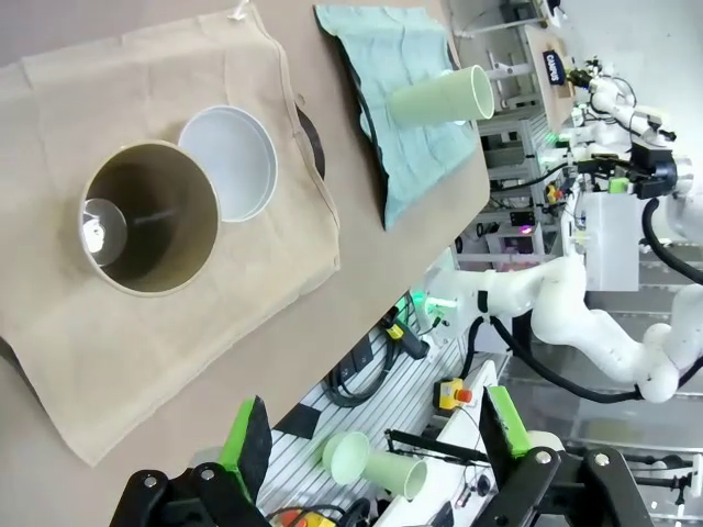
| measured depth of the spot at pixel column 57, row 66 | 10.2 in |
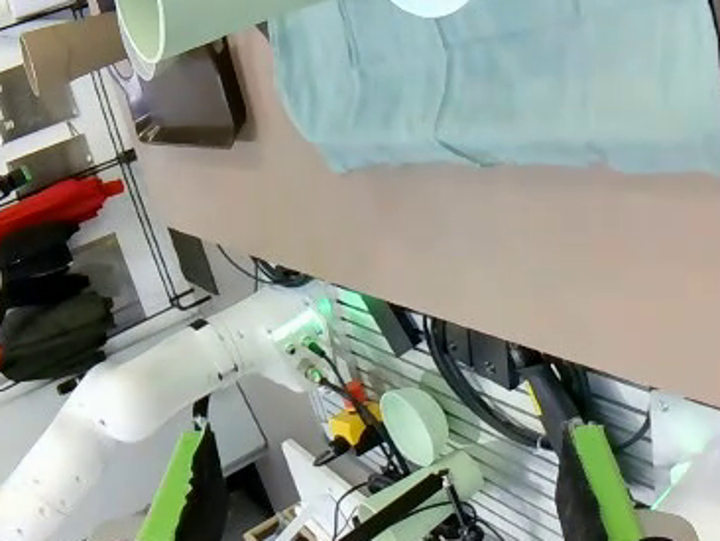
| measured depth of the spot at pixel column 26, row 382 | 169.1 in |
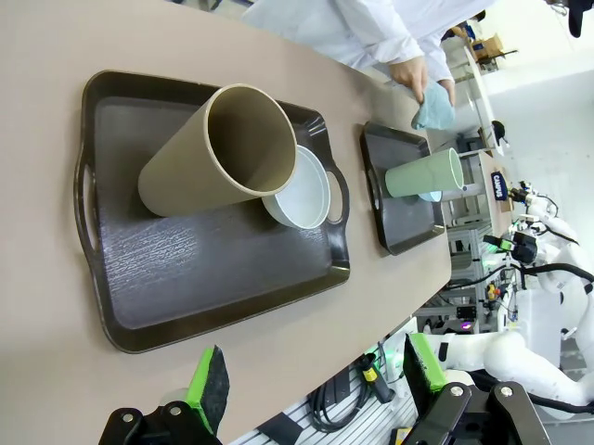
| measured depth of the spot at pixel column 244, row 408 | 15.2 in |
